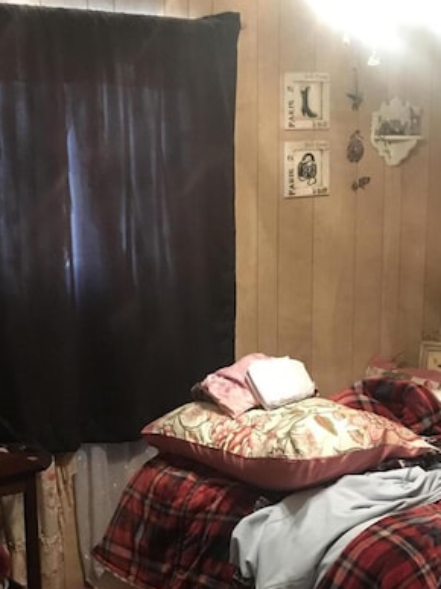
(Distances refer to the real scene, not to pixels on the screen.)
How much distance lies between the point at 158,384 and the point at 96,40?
118cm

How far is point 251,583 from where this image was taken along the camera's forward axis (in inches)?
101

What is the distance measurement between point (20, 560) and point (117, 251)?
44.0 inches

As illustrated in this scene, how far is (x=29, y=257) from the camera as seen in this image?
3495mm

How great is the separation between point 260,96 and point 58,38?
874mm

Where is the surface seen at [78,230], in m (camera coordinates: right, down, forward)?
(-0.48, -0.21, 3.60)

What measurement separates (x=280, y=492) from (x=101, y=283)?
1208 millimetres

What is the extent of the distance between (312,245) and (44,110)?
126cm

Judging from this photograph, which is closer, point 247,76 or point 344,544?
point 344,544

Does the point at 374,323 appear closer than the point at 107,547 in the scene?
No

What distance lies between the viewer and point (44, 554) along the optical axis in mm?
3695

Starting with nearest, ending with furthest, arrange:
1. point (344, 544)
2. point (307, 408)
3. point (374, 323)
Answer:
point (344, 544) → point (307, 408) → point (374, 323)

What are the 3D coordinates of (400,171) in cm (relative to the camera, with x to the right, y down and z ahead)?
(74, -50, 445)

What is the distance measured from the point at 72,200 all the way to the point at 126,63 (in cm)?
50

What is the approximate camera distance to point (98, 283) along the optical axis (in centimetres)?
364

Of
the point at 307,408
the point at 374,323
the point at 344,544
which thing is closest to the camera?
the point at 344,544

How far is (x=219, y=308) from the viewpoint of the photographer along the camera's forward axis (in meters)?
3.92

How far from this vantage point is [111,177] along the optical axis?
3.64m

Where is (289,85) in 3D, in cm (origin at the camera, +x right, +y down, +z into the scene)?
(26, -78, 412)

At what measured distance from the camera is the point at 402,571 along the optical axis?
226cm

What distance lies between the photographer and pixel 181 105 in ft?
12.4

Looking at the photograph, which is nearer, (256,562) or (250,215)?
(256,562)

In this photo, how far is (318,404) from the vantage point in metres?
2.92
